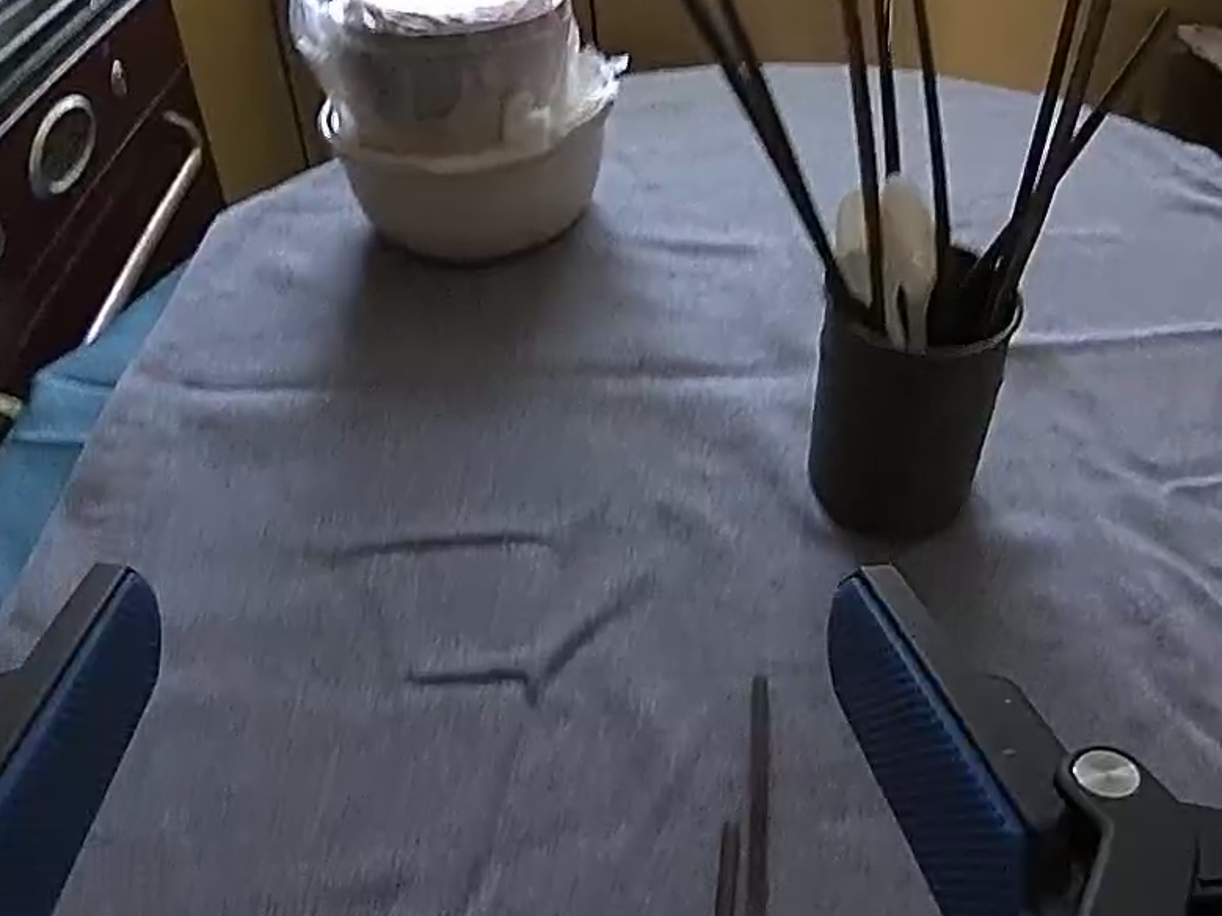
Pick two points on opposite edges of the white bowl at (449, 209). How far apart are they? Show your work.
True span ≈ 14.6 cm
Opposite edges: (350, 183), (596, 178)
Apparent span = √((596 - 350)² + (183 - 178)²) = 246 px
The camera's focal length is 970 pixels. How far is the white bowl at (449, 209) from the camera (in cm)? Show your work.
Depth = focal length × true span / apparent span = 970 × 14.6 / 246 = 57.6 cm
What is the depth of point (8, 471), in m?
0.458
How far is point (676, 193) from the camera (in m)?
0.620
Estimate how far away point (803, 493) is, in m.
0.398
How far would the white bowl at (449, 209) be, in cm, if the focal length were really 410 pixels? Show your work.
Depth = focal length × true span / apparent span = 410 × 14.6 / 246 = 24.3 cm
